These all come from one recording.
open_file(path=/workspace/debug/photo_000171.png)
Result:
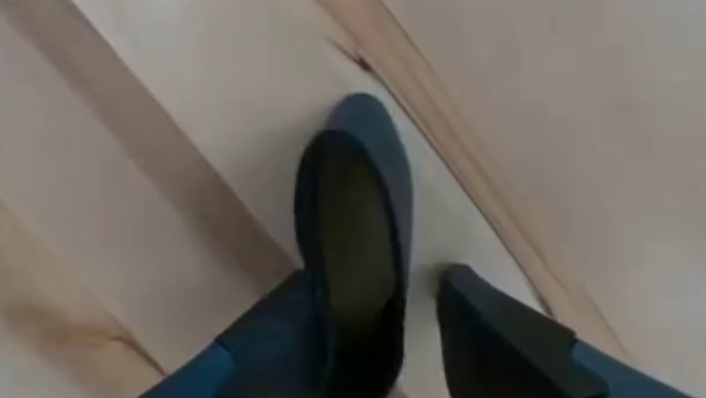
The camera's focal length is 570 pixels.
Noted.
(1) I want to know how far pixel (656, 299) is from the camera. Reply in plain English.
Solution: Pixel (656, 299) sits about 109 mm away.
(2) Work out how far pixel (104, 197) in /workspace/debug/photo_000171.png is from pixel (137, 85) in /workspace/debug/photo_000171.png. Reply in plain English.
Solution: Straight line: 26 mm.
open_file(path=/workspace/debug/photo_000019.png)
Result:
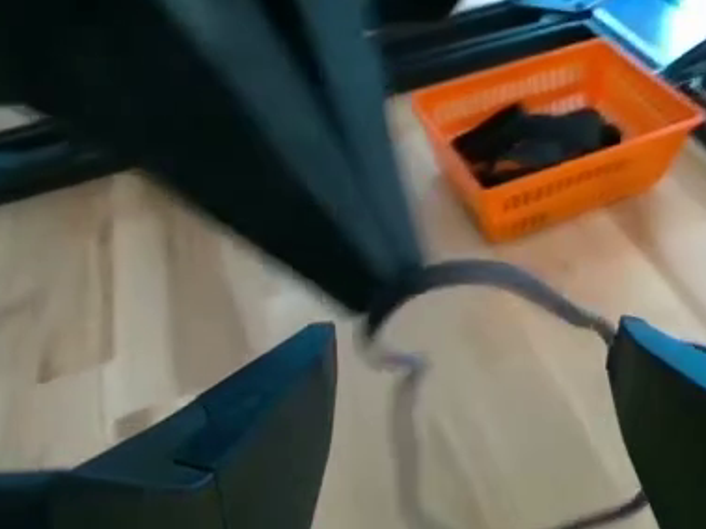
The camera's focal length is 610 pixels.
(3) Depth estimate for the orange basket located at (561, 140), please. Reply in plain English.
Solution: I'd estimate 377 mm.
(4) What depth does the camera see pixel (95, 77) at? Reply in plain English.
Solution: It's 95 mm away.
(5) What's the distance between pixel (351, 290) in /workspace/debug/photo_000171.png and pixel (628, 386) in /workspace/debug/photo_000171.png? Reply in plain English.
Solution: Close to 42 mm.
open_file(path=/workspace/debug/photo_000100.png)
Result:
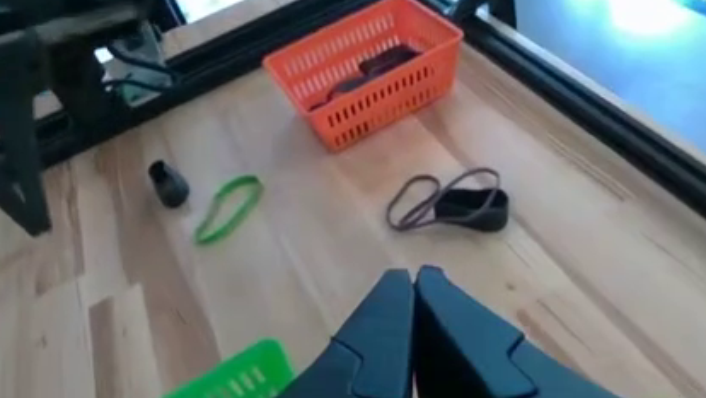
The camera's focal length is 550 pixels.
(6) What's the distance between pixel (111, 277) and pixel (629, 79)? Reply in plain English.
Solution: It's about 1693 mm.
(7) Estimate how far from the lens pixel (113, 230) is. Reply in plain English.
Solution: Looks like 491 mm.
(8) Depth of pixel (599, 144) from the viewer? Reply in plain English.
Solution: 413 mm.
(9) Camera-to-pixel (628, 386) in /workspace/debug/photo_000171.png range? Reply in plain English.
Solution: Close to 64 mm.
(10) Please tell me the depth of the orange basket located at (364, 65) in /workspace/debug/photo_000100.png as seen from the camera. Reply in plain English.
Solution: Looks like 543 mm.
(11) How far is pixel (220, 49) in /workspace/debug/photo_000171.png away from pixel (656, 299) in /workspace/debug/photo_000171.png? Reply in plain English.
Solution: Close to 93 mm.
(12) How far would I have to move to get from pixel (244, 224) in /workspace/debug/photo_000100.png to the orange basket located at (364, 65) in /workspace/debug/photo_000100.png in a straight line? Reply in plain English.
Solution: Roughly 201 mm in a straight line.
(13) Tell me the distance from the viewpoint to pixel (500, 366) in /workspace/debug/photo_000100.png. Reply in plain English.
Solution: I'd estimate 66 mm.
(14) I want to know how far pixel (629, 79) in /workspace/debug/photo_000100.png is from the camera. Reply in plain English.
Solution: Roughly 1699 mm.
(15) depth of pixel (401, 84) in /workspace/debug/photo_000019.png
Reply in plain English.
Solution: That's 491 mm.
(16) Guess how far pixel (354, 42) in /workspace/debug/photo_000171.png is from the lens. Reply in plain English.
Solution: 96 mm.
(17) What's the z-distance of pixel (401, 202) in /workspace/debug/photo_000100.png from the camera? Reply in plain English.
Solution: Roughly 427 mm from the viewpoint.
